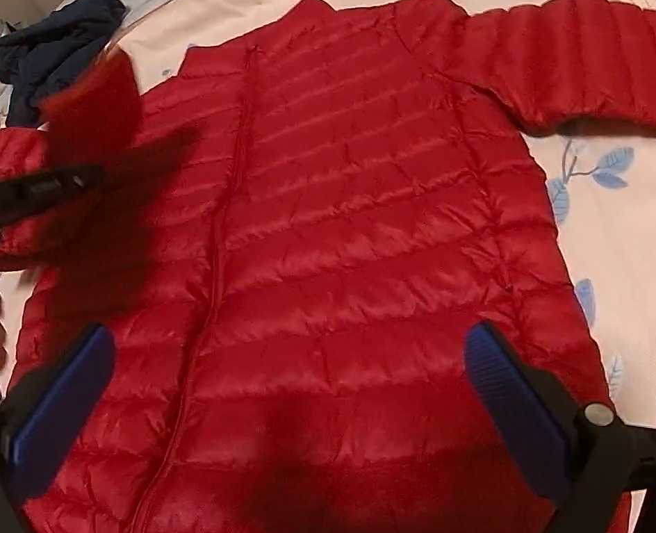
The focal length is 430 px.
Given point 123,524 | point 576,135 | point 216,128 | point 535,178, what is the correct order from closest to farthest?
point 123,524, point 535,178, point 576,135, point 216,128

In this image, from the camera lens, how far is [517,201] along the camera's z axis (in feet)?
0.677

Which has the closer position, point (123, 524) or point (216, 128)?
point (123, 524)

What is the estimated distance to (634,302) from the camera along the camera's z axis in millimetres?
175

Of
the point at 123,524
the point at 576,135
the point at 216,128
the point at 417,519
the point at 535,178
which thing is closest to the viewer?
the point at 417,519

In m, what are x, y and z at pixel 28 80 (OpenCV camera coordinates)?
(-0.525, -0.310, 0.563)

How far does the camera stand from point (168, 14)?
0.550 meters

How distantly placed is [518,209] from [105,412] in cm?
25.3

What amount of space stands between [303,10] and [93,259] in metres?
0.327

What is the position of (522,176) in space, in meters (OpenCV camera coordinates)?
(0.107, -0.045, 0.212)

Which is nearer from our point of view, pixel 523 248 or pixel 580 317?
pixel 580 317

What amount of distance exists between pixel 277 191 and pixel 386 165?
0.074 meters

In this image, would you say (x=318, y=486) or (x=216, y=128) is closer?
(x=318, y=486)

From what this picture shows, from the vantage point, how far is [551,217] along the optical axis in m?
0.199

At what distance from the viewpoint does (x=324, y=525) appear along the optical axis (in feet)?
0.486

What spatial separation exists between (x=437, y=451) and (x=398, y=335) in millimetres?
58

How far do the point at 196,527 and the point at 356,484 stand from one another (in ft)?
0.236

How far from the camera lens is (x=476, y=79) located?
263 millimetres

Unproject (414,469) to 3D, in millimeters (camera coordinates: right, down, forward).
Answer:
(35, 81, 154)

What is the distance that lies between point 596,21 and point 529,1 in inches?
4.67

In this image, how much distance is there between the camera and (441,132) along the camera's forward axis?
0.818 ft

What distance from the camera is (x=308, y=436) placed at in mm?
177

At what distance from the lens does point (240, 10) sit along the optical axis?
1.750 feet
